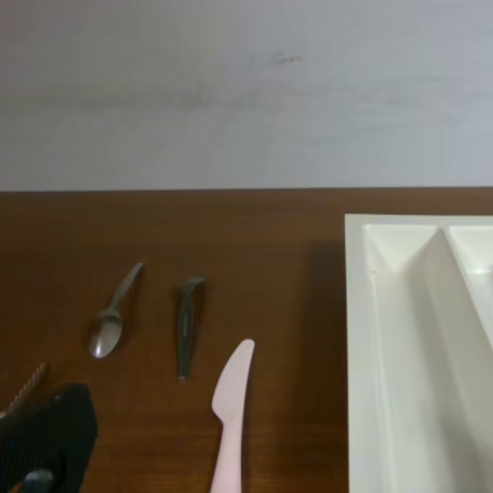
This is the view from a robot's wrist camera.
<question>Is the pink knife on the left or right of the gripper as seen in the photo?</question>
<answer>Left.</answer>
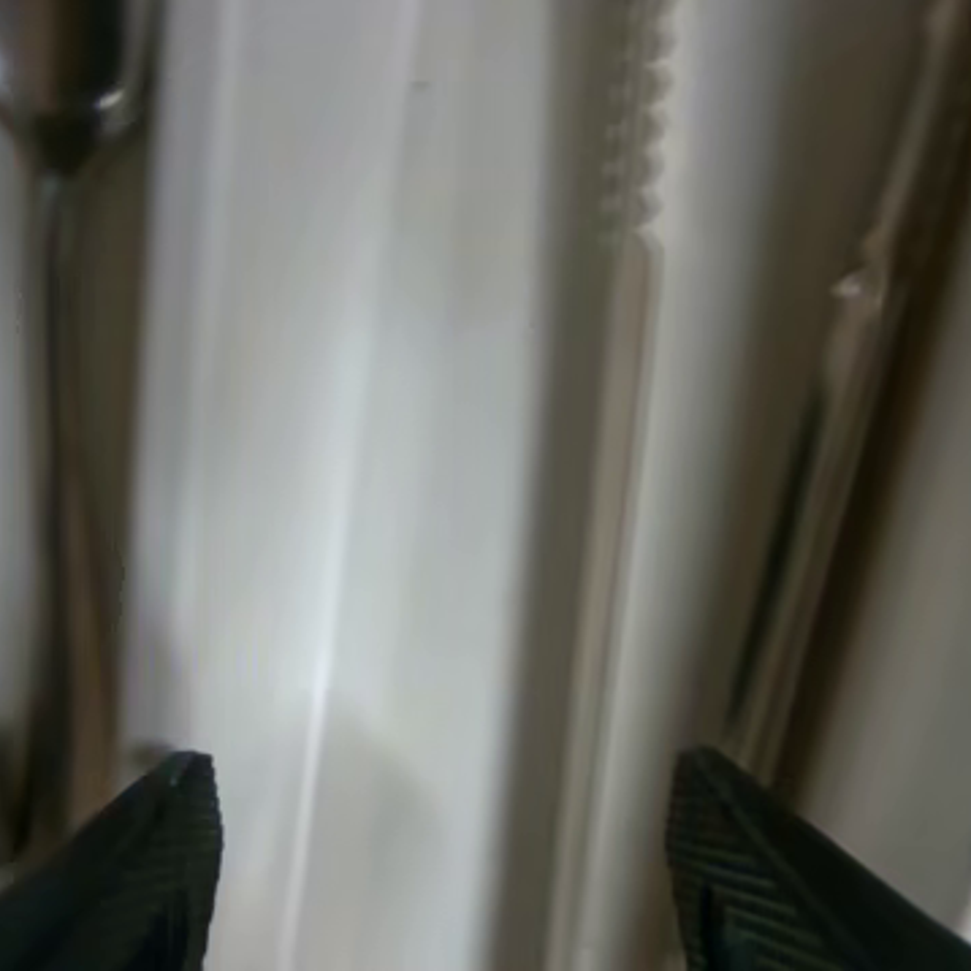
<question>Is the large spoon at (47, 52) on the left or right of the gripper as seen in the photo?</question>
<answer>Left.</answer>
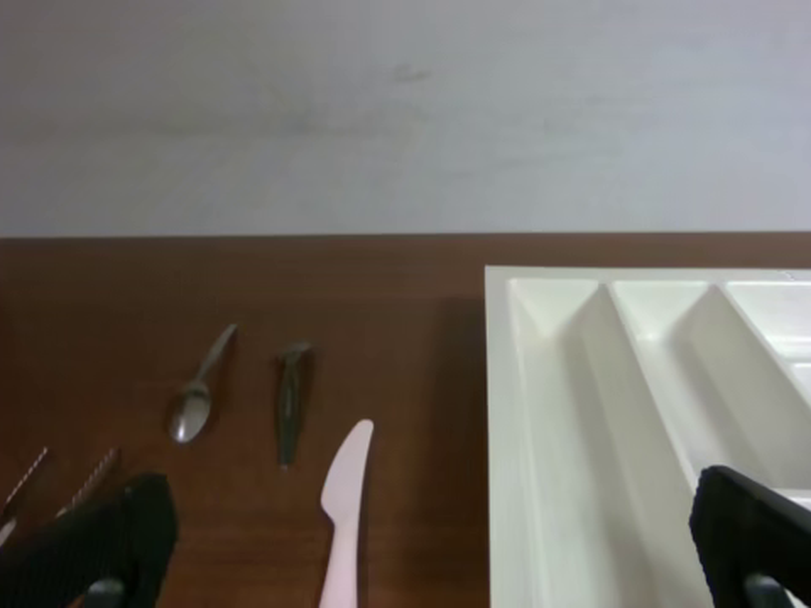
<question>Is the shiny metal spoon at (193, 407) on the left or right of the gripper as seen in the photo?</question>
<answer>Left.</answer>
